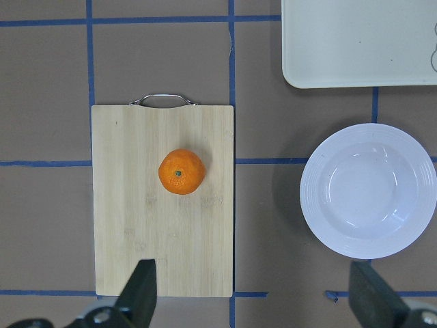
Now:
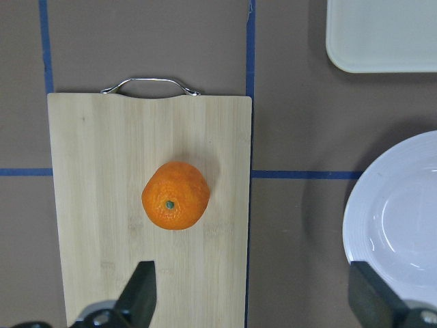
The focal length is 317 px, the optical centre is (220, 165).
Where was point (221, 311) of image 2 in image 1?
[215, 267]
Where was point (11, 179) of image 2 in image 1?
[60, 168]
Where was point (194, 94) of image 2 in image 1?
[193, 104]
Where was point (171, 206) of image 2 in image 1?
[179, 174]
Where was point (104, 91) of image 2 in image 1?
[131, 104]
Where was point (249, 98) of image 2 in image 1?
[231, 106]
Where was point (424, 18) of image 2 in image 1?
[345, 52]
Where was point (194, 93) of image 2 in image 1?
[194, 104]
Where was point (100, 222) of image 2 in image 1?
[125, 198]
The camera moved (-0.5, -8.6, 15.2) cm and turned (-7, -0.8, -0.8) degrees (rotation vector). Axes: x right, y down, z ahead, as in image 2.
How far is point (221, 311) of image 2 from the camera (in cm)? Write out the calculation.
Same point in image 1: (215, 267)
Lens distortion: small
Without the rotation = (215, 267) rotated by (7, 0.8, 0.8) degrees = (218, 226)
Disparity in y = 226 - 311 = -85 px
Pixels from centre = 226 - 165 = 61 px
Depth = (focal length * move down - pixels from centre * move ahead) / disparity = (317 * (-8.6) - 61 * 15.2) / (-85) = (-2726.2 - 927.2) / (-85) = -3653.4 / (-85) = 43.0 cm
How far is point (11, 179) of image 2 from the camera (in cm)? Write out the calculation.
Same point in image 1: (60, 168)
Lens distortion: small
Without the rotation = (60, 168) rotated by (7, 0.8, 0.8) degrees = (65, 127)
Disparity in x = 65 - 11 = 54 px
Pixels from centre = 65 - 220 = -155 px
Depth = (focal length * move right - pixels from centre * move ahead) / disparity = (317 * (-0.5) - (-155) * 15.2) / 54 = (-158.5 - (-2356)) / 54 = 2197.5 / 54 = 40.7 cm
